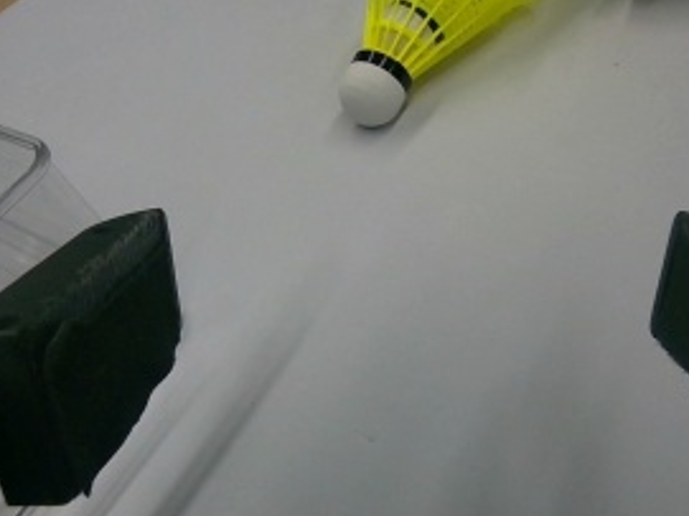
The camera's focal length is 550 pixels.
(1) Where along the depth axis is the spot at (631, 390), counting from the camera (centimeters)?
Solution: 14.5 centimeters or so.
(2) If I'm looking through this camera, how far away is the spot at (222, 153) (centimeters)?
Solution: It's roughly 25.2 centimeters from the lens.
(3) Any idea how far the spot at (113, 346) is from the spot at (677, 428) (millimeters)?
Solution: Somewhere around 135 millimeters.
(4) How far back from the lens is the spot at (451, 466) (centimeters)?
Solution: Maybe 14.5 centimeters.
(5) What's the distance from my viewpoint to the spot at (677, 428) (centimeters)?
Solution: Close to 13.6 centimeters.
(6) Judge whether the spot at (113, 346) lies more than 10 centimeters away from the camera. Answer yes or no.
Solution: No.
